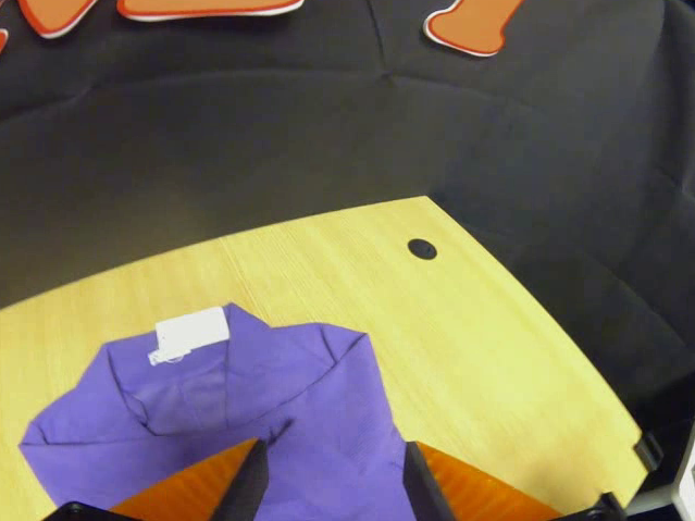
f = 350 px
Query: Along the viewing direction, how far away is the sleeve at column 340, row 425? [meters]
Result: About 0.346m.
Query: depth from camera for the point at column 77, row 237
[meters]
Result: About 0.343m.
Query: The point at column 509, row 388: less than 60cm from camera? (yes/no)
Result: Yes.
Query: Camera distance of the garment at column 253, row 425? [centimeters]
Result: About 33.1cm.
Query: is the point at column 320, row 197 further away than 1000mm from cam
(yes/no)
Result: No.
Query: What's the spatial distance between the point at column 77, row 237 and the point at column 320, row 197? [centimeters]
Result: About 36.7cm.
